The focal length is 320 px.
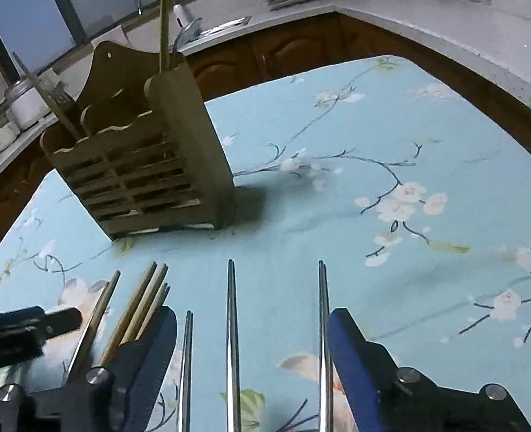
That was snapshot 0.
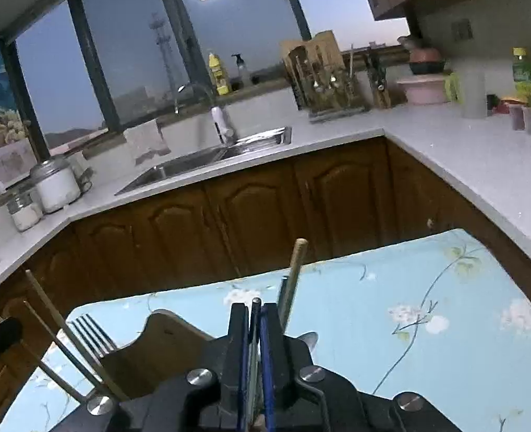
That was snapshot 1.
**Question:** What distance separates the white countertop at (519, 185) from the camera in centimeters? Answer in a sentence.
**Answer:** The white countertop at (519, 185) is at a depth of 44.2 cm.

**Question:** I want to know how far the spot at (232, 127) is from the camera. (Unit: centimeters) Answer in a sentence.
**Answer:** Relative to the camera, the spot at (232, 127) sits at a depth of 162.8 cm.

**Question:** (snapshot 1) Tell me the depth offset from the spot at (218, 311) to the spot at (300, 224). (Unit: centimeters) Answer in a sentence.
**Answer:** The offset in depth of the spot at (300, 224) relative to the spot at (218, 311) is 78.5 cm.

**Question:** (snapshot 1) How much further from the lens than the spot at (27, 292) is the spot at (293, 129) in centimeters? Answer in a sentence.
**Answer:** Along the viewing axis, the spot at (293, 129) lies beyond the spot at (27, 292) by 48.2 cm.

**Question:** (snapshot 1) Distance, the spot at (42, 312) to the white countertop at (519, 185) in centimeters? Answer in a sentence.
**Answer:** The distance separating the spot at (42, 312) and the white countertop at (519, 185) is roughly 156.3 cm.

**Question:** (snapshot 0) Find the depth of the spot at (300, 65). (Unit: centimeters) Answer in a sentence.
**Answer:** The estimated depth of the spot at (300, 65) from the camera is 117.7 cm.

